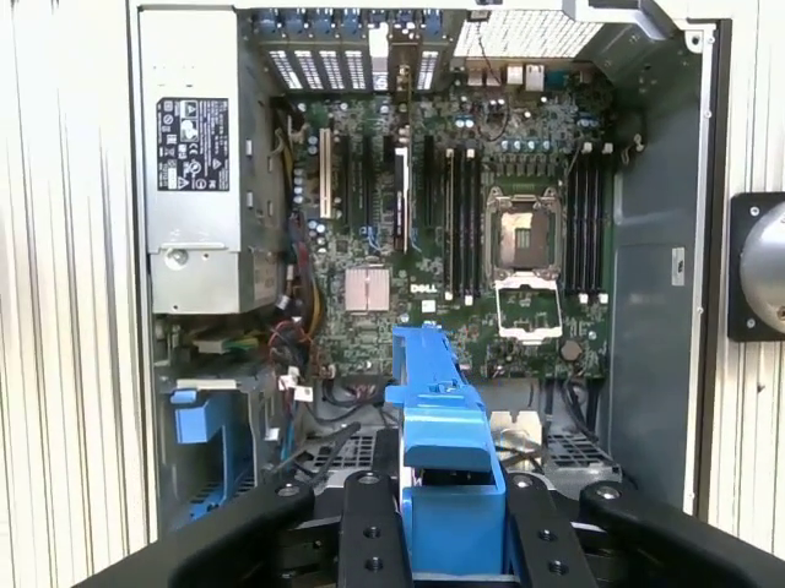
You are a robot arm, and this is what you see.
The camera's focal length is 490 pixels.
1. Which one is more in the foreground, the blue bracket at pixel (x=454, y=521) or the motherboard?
The blue bracket.
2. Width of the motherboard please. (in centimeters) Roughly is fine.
31 cm.
